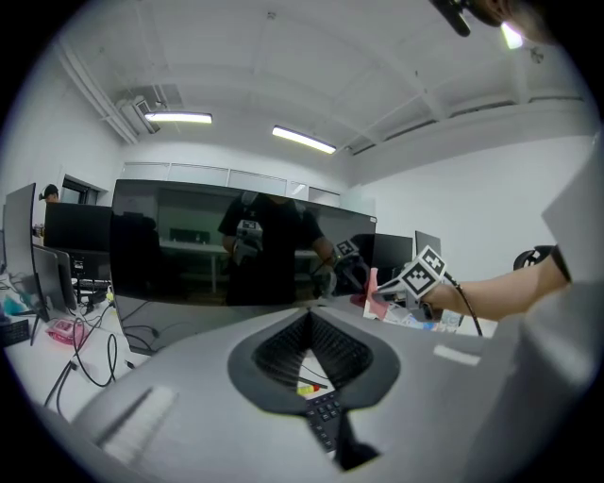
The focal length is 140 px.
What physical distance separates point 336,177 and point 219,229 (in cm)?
356.4

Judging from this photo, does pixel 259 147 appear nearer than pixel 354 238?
No

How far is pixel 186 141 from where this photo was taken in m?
1.918

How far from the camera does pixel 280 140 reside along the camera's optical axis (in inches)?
105.71

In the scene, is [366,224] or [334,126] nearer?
[366,224]

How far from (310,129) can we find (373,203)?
2157 mm

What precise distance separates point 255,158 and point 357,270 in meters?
2.944

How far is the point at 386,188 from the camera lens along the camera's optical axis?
2.524m

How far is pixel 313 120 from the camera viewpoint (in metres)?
2.422

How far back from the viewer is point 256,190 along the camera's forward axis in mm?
2566

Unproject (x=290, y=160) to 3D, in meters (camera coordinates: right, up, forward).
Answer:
(-0.294, 1.690, 2.807)

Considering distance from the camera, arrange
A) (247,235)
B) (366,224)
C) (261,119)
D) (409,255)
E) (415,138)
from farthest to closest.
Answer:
1. (261,119)
2. (415,138)
3. (409,255)
4. (366,224)
5. (247,235)

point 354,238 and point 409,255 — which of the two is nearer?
point 354,238

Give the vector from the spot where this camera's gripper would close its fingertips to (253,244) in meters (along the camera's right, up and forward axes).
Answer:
(-0.102, 0.044, 0.147)

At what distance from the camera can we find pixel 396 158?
7.573ft

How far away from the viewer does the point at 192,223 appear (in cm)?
20.6

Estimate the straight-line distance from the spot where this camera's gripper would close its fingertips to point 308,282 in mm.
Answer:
205

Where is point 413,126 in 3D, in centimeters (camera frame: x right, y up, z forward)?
(211.3, 217.5, 188.4)

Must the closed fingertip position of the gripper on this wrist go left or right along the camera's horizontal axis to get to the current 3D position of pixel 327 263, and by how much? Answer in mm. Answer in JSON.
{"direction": "right", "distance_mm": 48}

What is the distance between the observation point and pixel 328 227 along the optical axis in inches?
12.46

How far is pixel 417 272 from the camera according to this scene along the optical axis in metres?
0.228

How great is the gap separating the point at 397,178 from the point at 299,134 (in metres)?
1.954

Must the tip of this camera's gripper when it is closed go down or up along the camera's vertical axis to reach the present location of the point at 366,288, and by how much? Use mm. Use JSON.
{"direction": "down", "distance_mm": 88}

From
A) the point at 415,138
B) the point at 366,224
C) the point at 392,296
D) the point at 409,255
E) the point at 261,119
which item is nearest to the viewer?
the point at 392,296

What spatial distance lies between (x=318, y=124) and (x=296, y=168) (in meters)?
1.084

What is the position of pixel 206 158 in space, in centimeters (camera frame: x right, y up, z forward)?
(-181.9, 152.4, 212.7)

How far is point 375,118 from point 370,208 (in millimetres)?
1865
